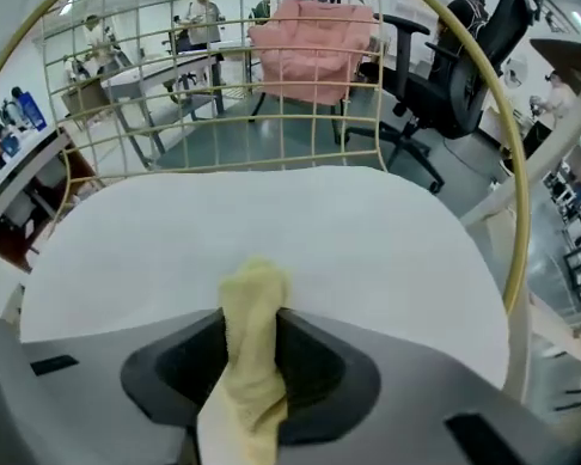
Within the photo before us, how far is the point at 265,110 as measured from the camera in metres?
1.195

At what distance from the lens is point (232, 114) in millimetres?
1174

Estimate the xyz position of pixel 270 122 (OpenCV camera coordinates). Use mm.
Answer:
(-116, -769, 1115)

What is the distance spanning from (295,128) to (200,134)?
26.11 inches

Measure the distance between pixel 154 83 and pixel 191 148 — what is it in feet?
1.442

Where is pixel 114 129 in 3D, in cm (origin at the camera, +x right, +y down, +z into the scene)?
(-241.1, -142.8, 150.2)

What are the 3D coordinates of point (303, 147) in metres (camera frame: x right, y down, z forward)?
(0.086, -0.496, 0.994)

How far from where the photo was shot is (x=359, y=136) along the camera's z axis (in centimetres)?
110.9

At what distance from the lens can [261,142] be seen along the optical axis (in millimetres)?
984

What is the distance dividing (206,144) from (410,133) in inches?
47.21

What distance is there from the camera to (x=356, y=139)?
1.094m

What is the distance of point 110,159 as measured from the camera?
3.954 ft

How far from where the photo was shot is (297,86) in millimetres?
816

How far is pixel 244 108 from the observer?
48.83 inches

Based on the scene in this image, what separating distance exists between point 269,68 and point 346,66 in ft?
1.332

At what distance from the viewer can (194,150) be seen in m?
0.912

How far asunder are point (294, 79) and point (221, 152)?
0.582m
